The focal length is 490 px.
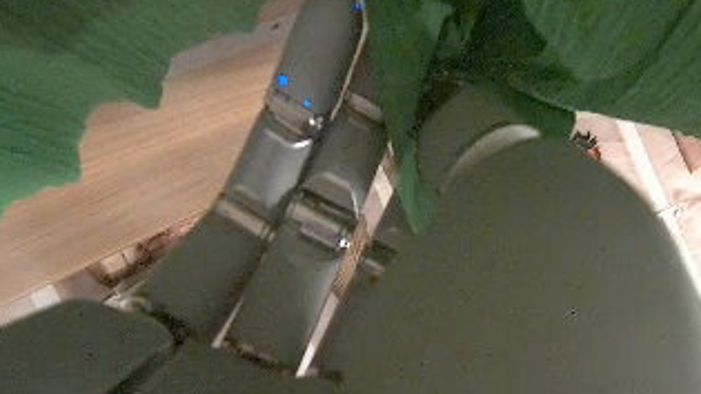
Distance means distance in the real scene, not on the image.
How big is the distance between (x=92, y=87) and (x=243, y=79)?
93 millimetres

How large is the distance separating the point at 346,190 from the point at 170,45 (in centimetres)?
14.3

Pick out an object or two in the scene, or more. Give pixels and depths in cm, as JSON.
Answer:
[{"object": "paper", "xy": [7, 67], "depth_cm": 18.0}]

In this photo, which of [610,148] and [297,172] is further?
[610,148]

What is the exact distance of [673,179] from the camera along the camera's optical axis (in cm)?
64.9

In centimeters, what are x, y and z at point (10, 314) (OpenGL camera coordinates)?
(-28.7, -9.5, -43.9)

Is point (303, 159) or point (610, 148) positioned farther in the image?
point (610, 148)

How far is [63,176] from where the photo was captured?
241 mm

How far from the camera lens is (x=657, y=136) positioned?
0.660m

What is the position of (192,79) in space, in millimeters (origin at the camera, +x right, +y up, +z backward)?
(-77, 53, -265)

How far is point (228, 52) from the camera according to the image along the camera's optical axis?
259 millimetres

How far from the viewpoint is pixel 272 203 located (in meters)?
0.108

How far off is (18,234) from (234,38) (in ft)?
0.594

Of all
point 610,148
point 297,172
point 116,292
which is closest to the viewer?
point 297,172

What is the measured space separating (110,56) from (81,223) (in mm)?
187

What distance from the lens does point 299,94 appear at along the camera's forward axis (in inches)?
4.43

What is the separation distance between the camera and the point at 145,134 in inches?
11.49

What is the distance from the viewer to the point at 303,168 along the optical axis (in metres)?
0.111
